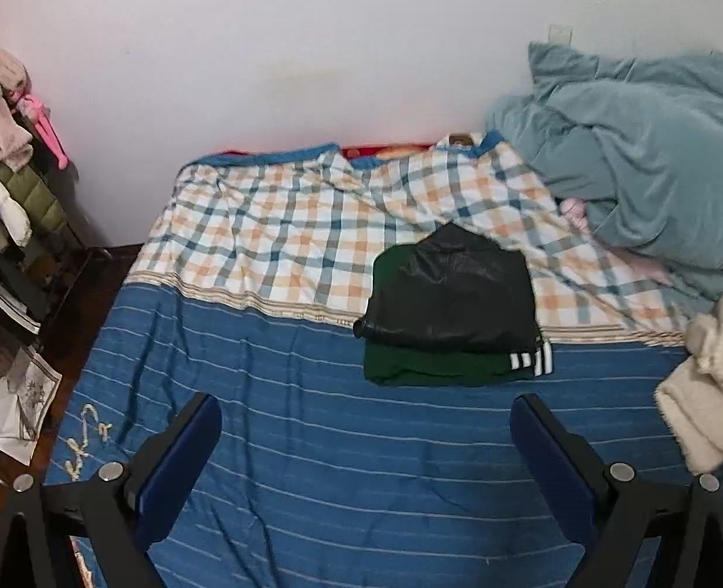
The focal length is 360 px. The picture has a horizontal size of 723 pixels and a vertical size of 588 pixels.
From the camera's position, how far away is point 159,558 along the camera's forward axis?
0.391 m

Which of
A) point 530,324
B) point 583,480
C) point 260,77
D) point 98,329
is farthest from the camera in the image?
point 98,329

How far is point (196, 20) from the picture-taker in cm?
73.5

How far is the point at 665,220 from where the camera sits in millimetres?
461

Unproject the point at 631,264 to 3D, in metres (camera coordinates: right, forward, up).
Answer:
(0.572, 0.607, 0.062)

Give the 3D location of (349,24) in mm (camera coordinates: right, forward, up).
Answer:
(-31, 757, 711)

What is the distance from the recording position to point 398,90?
89.7cm

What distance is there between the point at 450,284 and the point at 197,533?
56.8 cm

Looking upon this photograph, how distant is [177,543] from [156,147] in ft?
4.047

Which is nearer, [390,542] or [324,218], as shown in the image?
[390,542]

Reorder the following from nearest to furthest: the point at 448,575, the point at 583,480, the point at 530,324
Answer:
the point at 583,480, the point at 448,575, the point at 530,324

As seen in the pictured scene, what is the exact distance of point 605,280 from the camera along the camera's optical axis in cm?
61.5

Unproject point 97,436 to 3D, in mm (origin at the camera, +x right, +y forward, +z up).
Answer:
(-519, 525, -280)

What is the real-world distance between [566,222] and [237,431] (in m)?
0.767

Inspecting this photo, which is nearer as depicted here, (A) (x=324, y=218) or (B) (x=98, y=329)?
(A) (x=324, y=218)

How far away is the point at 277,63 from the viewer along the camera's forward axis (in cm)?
85.8

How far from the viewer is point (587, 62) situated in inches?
25.71

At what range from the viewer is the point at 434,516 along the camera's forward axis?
428 millimetres

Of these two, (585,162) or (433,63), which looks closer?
(585,162)

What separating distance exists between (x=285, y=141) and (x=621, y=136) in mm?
940

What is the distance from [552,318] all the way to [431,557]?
18.13 inches

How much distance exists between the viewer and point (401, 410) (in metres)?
0.543

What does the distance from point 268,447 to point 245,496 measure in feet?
0.296
